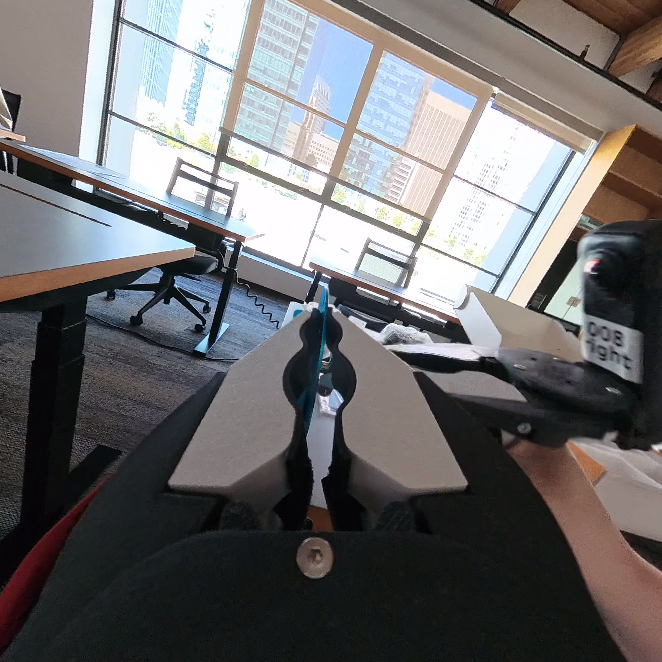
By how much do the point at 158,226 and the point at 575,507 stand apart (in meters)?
1.870

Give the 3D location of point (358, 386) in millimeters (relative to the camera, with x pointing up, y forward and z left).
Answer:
(-16, 90, -8)

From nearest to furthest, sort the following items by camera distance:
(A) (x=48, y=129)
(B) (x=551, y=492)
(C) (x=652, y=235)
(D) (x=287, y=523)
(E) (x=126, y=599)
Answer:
(E) (x=126, y=599), (C) (x=652, y=235), (B) (x=551, y=492), (D) (x=287, y=523), (A) (x=48, y=129)

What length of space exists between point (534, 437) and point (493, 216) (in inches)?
171.37

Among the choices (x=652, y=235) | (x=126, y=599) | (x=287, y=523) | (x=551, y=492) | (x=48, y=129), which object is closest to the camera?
(x=126, y=599)

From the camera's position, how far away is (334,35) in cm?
318.0

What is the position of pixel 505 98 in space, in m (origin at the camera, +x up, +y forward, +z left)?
(2.280, 3.204, -1.714)

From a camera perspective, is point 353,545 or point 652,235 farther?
point 652,235

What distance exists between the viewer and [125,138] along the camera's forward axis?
340.2cm

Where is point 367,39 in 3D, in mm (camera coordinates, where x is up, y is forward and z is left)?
(2869, 3197, -348)

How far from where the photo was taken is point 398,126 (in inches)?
136.18

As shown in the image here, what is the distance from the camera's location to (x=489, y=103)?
3.386m

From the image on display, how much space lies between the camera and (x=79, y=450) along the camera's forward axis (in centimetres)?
99.9

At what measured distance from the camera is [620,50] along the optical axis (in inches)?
118.31

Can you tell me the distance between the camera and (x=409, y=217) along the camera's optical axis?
3771 millimetres

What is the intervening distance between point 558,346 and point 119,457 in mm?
1434

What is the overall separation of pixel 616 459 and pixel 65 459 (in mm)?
1160

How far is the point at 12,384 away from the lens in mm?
1136

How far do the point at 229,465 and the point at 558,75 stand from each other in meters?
4.458

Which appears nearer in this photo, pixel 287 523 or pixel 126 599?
pixel 126 599

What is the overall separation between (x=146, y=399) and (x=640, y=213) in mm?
5010

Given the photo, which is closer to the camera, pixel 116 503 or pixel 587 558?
pixel 116 503

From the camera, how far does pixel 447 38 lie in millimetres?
2977
